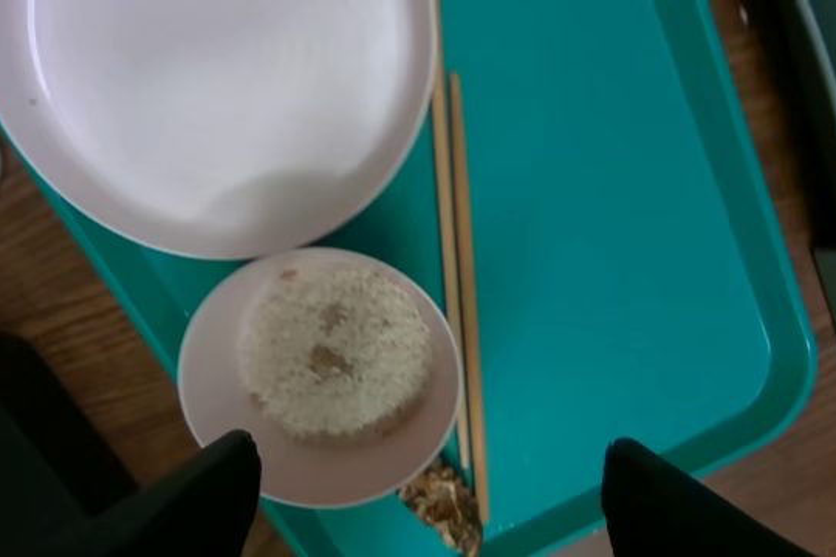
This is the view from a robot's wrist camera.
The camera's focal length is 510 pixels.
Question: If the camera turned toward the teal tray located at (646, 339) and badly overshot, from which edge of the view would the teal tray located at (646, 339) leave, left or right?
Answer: left

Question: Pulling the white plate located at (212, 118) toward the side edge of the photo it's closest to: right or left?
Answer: left

